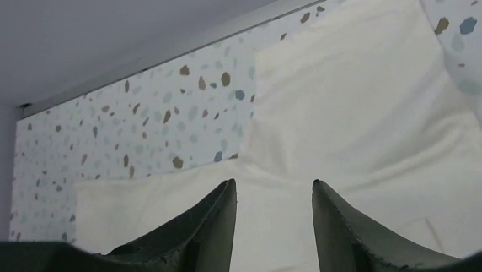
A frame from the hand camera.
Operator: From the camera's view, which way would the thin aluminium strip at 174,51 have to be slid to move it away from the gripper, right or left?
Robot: left
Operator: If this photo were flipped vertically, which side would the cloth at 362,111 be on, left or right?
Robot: right
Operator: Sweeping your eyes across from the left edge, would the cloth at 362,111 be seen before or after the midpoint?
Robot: after
